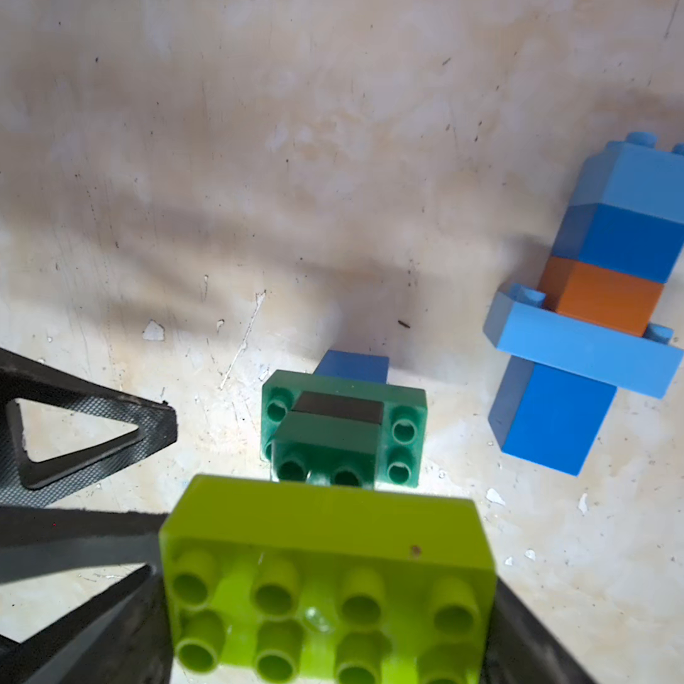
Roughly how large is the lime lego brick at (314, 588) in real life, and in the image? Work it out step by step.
Physical size ≈ 6.2 cm
Edges: (164, 572), (491, 607)
Apparent size = √((491 - 164)² + (607 - 572)²) = 329 px
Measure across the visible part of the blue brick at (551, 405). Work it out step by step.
Physical size ≈ 3.7 cm
Edges: (533, 461), (563, 371)
Apparent size = √((563 - 533)² + (461 - 371)²) = 95 px
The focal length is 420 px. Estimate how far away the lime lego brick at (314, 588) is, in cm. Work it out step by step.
Depth = focal length · physical size / apparent size = 420 · 6.2 / 329 = 7.9 cm
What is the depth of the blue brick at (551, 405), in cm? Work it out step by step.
Depth = focal length · physical size / apparent size = 420 · 3.7 / 95 = 16.4 cm
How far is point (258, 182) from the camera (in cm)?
20.5
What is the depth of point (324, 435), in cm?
12.8
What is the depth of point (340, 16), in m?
0.181
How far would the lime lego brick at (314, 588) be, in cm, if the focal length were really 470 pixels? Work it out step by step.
Depth = focal length · physical size / apparent size = 470 · 6.2 / 329 = 8.9 cm
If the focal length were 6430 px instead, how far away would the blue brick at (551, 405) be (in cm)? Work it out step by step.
Depth = focal length · physical size / apparent size = 6430 · 3.7 / 95 = 250.4 cm
